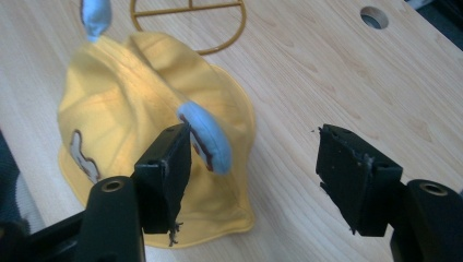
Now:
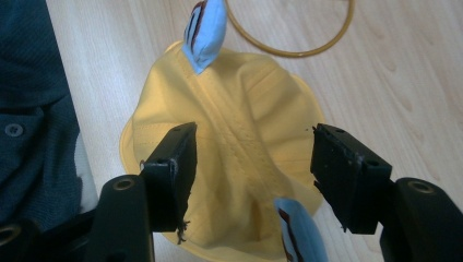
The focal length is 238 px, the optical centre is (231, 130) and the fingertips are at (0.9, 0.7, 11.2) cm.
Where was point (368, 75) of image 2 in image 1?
[273, 53]
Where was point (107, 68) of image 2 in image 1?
[37, 99]
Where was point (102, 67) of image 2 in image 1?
[31, 99]
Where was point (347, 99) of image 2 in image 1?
[262, 75]
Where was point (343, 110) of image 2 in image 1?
[262, 84]
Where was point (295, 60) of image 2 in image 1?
[209, 55]
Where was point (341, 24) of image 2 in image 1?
[239, 23]
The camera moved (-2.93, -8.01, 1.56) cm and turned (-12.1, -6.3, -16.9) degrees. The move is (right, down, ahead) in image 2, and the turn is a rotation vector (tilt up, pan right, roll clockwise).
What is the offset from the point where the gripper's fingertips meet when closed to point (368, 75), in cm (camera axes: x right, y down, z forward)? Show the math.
In image 1: (273, 53)
Lens distortion: small
Corrected for the turn = (273, 53) rotated by (12.1, 6.3, 16.9) degrees = (337, 12)
Parallax in y = 12 - 75 = -63 px
Pixels from centre = 12 - 130 = -118 px
Depth = (focal length · move down - pixels from centre · move ahead) / parallax = (238 · (-8.01) - (-118) · 1.56) / (-63) = (-1906.38 - (-184.08)) / (-63) = -1722.3 / (-63) = 27.3 cm
Right of the camera ≈ 15.9 cm
Down from the camera ≈ -6.4 cm
Offset = (right, down, depth) - fingertips = (15.9, -6.4, 27.3) - (0.9, 0.7, 11.2) = (15.0, -7.1, 16.1) cm
If I closed now, would that point be between the fingertips? no
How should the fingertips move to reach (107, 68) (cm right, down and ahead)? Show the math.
In image 1: (37, 99)
Lens distortion: small
Corrected for the turn = (37, 99) rotated by (12.1, 6.3, 16.9) degrees = (89, -2)
Parallax in y = -2 - 68 = -70 px
Pixels from centre = -2 - 130 = -132 px
Depth = (focal length · move down - pixels from centre · move ahead) / parallax = (238 · (-8.01) - (-132) · 1.56) / (-70) = (-1906.38 - (-205.92)) / (-70) = -1700.46 / (-70) = 24.3 cm
Right of the camera = (x - centre x) · depth / focal length = (107 - 231) · 24.3 / 238 = -12.7 cm
Down from the camera = (y - centre y) · depth / focal length = (68 - 130) · 24.3 / 238 = -6.3 cm
Offset = (right, down, depth) - fingertips = (-12.7, -6.3, 24.3) - (0.9, 0.7, 11.2) = (-13.6, -7.0, 13.1) cm
If I closed now, would that point be between the fingertips? no
